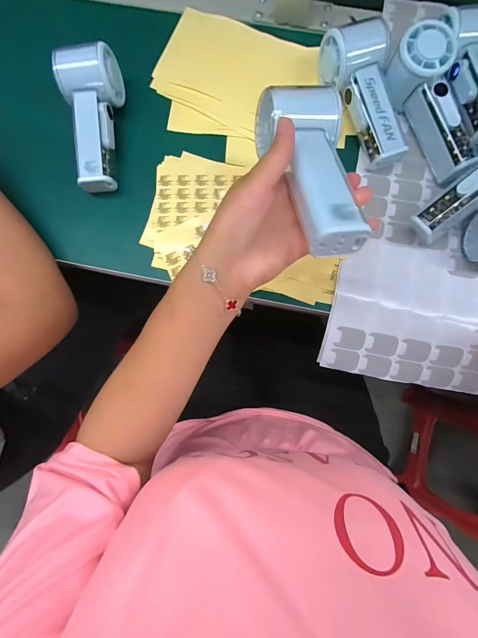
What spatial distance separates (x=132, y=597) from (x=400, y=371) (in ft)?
1.032

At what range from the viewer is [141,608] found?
0.155 meters

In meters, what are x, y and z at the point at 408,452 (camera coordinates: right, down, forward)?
(0.535, 0.421, 0.910)

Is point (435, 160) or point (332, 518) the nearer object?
point (332, 518)

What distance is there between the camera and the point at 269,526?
19.3 centimetres

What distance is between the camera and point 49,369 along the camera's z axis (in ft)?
1.617

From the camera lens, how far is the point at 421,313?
0.317 metres

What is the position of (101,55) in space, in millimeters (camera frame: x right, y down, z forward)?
(-148, -283, 312)

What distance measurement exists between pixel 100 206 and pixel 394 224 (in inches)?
13.90

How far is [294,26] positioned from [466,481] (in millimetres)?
1131

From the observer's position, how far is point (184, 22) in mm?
371

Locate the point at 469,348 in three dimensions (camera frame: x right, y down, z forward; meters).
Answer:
(0.255, 0.033, 0.320)

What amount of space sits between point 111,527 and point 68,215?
1.086 ft

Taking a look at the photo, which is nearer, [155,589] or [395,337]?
[155,589]

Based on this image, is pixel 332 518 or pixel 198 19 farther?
pixel 198 19

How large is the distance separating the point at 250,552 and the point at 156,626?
60 millimetres

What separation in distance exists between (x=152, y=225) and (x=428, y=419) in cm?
96.2

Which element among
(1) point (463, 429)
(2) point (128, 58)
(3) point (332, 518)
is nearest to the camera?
(3) point (332, 518)

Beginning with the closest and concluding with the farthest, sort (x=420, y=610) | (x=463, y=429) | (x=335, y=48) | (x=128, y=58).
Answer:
1. (x=420, y=610)
2. (x=335, y=48)
3. (x=128, y=58)
4. (x=463, y=429)

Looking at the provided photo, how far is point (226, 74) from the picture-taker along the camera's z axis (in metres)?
0.363

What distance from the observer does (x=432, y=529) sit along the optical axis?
0.661 feet

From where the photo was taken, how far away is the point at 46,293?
0.318 meters

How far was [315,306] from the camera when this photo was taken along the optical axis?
1.081 ft
